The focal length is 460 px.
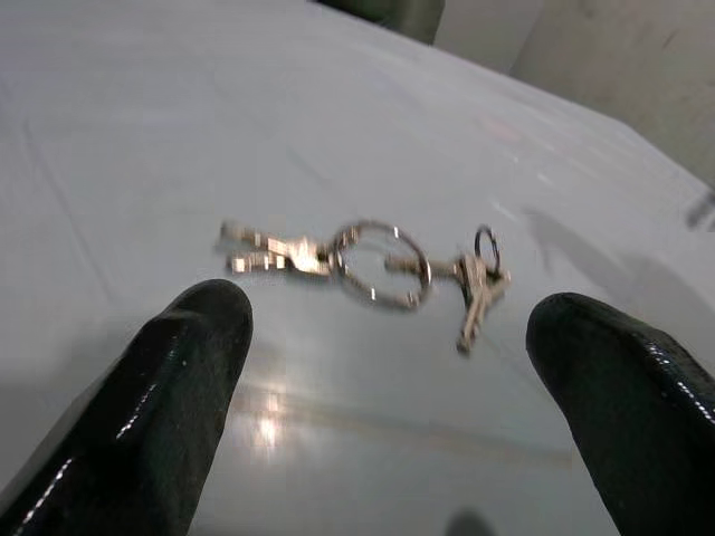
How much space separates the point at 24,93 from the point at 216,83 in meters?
0.109

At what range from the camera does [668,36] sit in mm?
934

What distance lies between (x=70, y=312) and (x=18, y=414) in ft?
0.102

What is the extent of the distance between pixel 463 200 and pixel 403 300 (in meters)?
0.118

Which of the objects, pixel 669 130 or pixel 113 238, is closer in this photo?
pixel 113 238

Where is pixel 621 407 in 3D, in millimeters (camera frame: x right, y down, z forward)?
(41, 23, 73)

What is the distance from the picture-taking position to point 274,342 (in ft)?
0.421

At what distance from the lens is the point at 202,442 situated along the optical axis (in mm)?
79

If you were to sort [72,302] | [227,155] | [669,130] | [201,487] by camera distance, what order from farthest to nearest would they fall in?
[669,130], [227,155], [72,302], [201,487]

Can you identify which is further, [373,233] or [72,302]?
[373,233]

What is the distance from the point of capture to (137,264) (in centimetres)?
13.3

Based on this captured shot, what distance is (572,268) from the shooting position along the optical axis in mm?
241

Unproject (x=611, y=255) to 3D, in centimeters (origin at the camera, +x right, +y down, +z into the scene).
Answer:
(15.0, -0.8, 27.6)

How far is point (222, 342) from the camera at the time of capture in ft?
0.276

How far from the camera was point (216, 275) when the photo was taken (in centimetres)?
14.0

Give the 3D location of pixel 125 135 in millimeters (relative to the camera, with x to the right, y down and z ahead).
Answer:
(-101, -55, 186)

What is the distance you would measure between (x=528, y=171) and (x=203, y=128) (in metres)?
0.251

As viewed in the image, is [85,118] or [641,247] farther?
[641,247]

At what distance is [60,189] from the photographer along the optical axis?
14.6 cm

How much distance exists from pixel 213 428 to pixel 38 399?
39 mm

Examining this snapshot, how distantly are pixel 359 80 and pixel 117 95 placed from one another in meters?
0.232

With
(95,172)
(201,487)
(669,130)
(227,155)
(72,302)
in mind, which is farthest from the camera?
(669,130)

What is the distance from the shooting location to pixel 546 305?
3.79 inches
